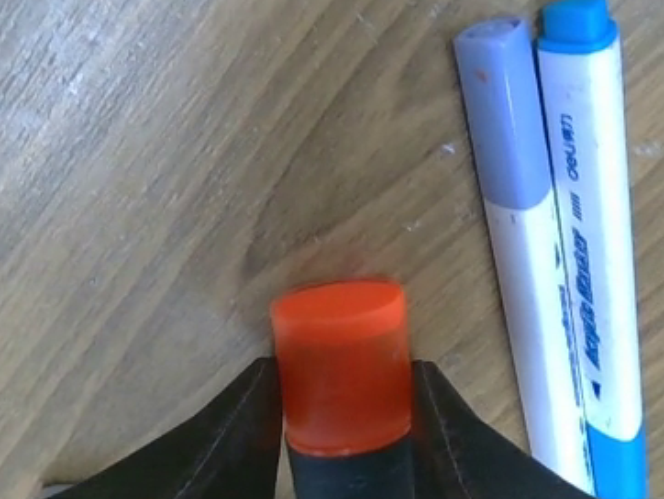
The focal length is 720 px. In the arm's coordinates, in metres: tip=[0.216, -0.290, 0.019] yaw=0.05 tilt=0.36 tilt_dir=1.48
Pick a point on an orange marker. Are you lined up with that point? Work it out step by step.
Orange marker: at (340, 332)
Spot straight below the gripper: (344, 376)
Offset right in the picture ~ -0.001 m
Offset up in the picture ~ 0.018 m
Picture right, in the arm's axes = (cos(yaw), sin(yaw)) = (cos(0.05), sin(0.05)) = (0.999, 0.050)
Picture up, in the arm's axes = (-sin(yaw), cos(yaw)) = (-0.050, 0.999)
Move = offset right * picture right + offset up * picture up = -0.001 * (0.999, 0.050) + 0.018 * (-0.050, 0.999) = (-0.002, 0.018) m
Goal = tip + move = (0.216, -0.290) + (-0.002, 0.018) = (0.214, -0.272) m
Distance to move = sqrt((-0.002)**2 + 0.018**2) = 0.018 m
Lined up (within 0.02 m)? 0.018 < 0.02, so yes
